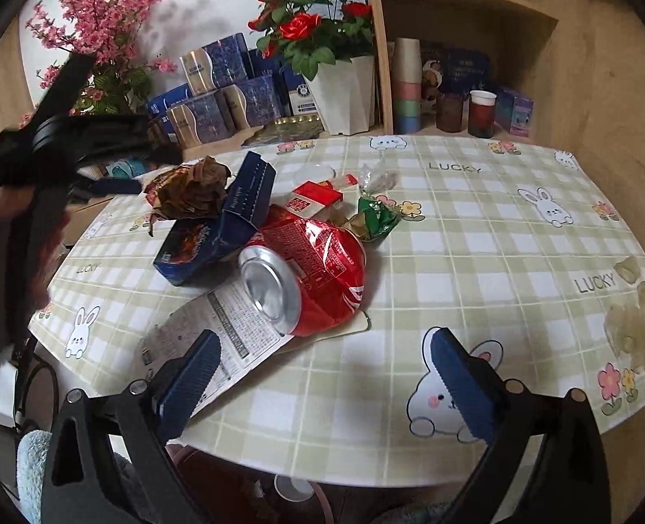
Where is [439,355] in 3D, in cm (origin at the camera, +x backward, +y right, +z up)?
(-9.8, 4.9, -3.9)

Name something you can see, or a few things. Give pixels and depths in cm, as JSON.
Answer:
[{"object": "blue carton", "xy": [224, 225], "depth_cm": 21.4}, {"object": "small red-and-white box", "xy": [316, 199], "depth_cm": 29.9}, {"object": "crushed red can", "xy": [318, 272], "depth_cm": 21.6}, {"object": "checked tablecloth", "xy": [476, 250], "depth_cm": 25.4}, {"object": "green foil wrapper", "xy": [376, 218], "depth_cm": 28.3}, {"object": "printed white sheet", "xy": [224, 332], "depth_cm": 20.7}]

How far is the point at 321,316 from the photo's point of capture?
7.27 inches

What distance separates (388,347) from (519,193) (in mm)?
318

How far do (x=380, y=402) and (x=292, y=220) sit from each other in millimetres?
169

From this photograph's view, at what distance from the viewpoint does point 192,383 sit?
0.261 ft

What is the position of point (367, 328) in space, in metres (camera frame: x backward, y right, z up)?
(-0.219, 0.039, -0.057)

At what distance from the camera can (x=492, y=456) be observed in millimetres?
40

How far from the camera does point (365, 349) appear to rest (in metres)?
0.207

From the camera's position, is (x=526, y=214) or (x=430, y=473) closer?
(x=430, y=473)

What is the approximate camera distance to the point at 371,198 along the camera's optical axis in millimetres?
302

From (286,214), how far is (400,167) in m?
0.218

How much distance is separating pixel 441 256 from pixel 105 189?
1.165ft

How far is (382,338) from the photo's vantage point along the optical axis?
0.211 m

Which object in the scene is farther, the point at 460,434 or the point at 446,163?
the point at 446,163

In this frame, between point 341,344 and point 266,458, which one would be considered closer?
point 266,458

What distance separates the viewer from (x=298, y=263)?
8.29 inches

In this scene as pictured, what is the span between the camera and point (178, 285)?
28.2cm
